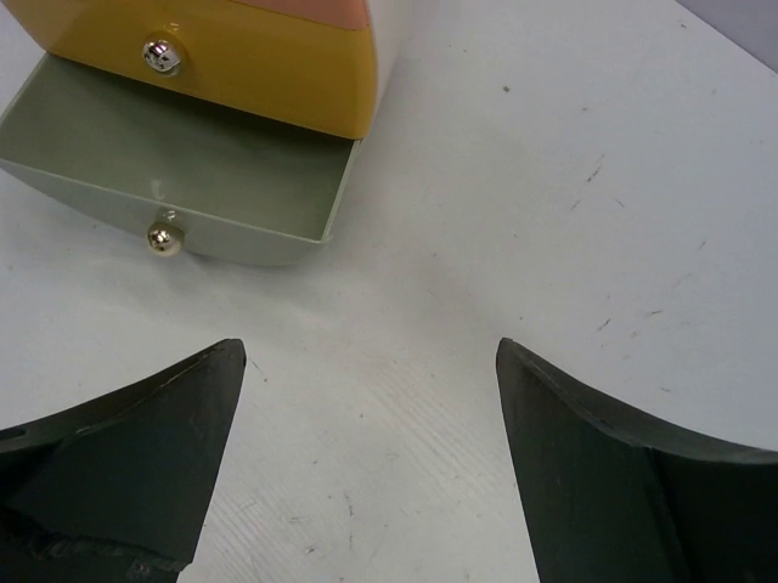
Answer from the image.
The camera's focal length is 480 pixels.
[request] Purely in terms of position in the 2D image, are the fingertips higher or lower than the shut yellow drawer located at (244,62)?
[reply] lower
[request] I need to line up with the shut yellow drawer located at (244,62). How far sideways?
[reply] left: 7.3 centimetres
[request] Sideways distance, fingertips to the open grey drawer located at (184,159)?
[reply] left: 15.4 centimetres
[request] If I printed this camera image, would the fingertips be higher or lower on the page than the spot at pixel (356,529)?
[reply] higher
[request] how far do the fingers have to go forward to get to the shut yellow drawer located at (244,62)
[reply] approx. 17.9 centimetres
